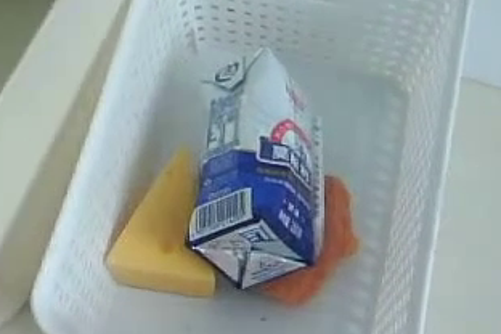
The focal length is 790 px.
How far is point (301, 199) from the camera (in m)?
0.350
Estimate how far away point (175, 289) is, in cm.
38.2
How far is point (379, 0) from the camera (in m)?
0.390
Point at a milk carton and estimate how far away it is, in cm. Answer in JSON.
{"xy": [257, 175], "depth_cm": 34.3}
